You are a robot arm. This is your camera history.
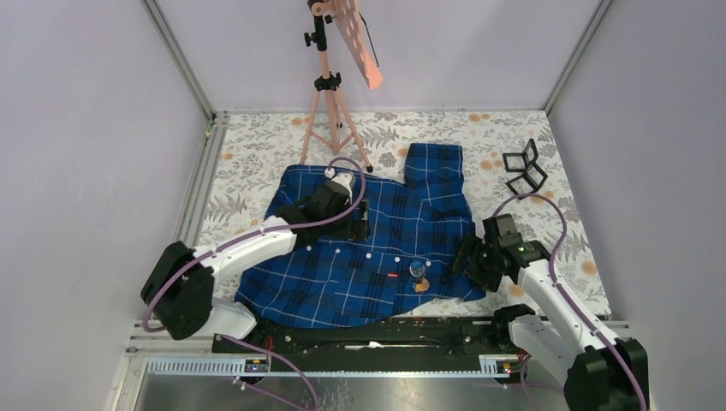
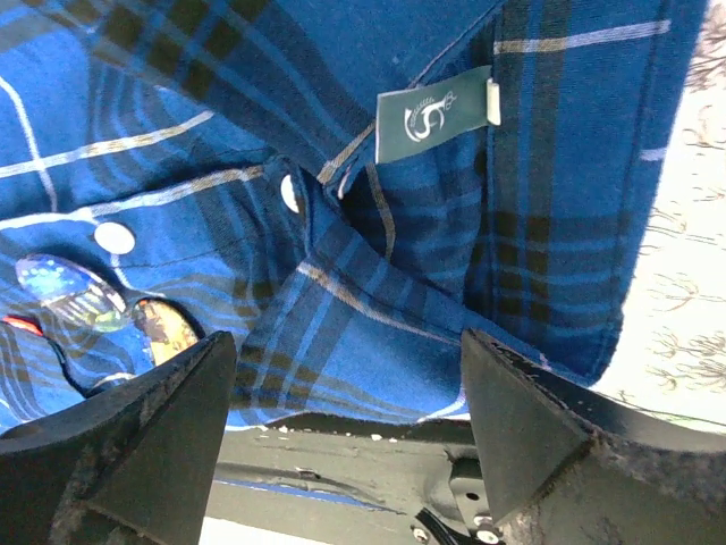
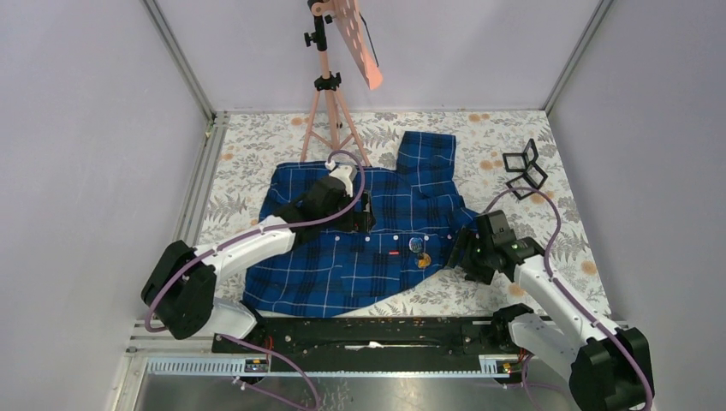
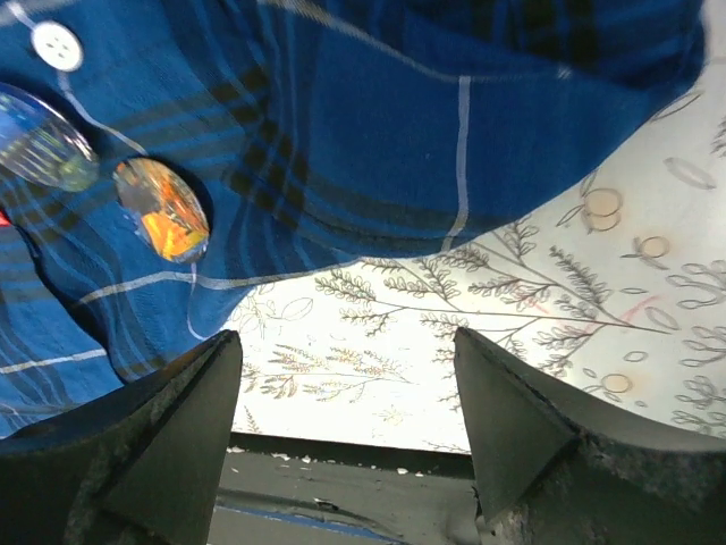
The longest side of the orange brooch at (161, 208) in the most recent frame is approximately 4.1 centimeters.
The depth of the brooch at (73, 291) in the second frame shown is 18.1 centimeters.
